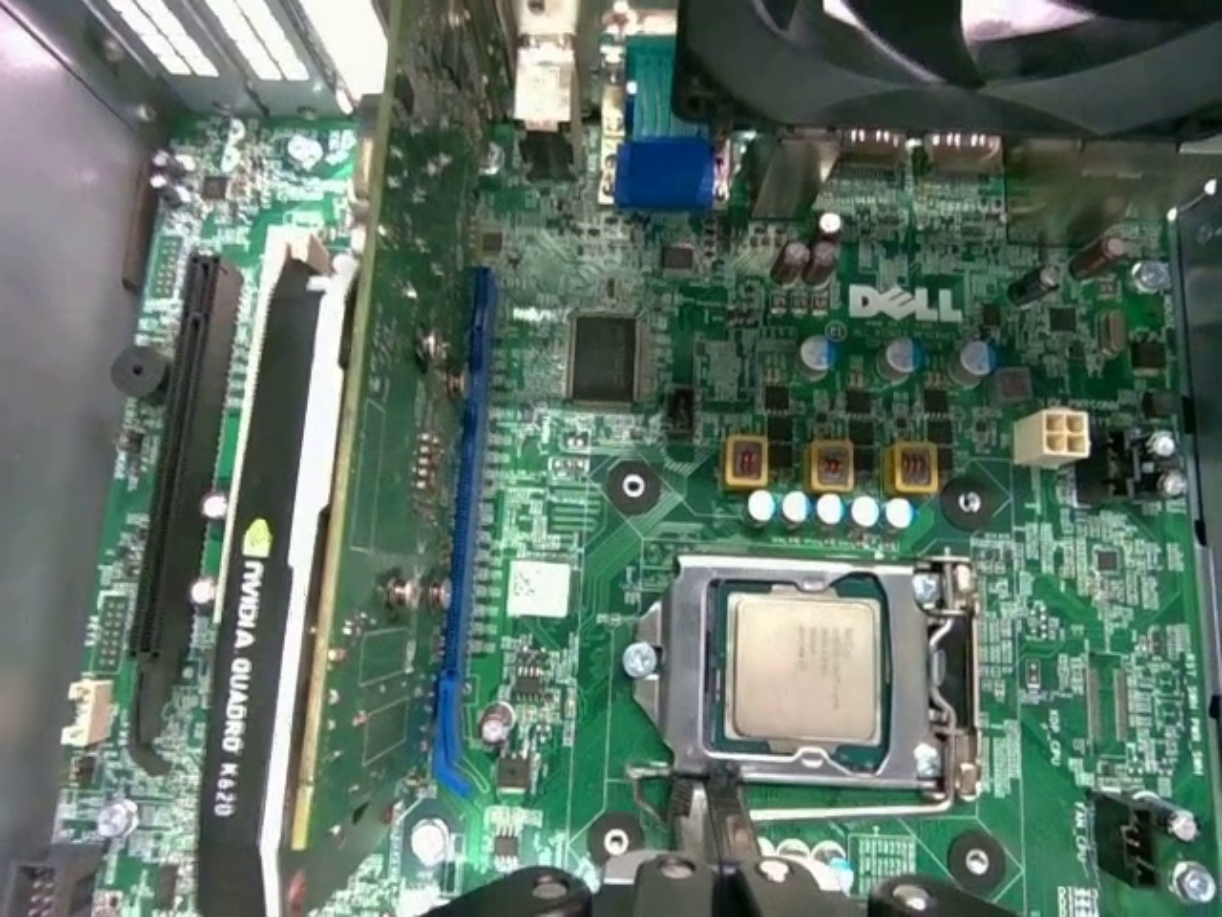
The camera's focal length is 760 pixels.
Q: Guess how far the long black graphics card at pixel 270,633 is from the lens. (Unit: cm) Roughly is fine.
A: Around 9 centimetres.
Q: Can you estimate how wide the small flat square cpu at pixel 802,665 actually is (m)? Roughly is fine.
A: Around 0.03 metres.
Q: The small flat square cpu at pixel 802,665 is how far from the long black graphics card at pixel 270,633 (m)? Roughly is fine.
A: Around 0.11 metres.
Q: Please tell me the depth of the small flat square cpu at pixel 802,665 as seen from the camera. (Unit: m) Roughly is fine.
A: Around 0.16 metres.
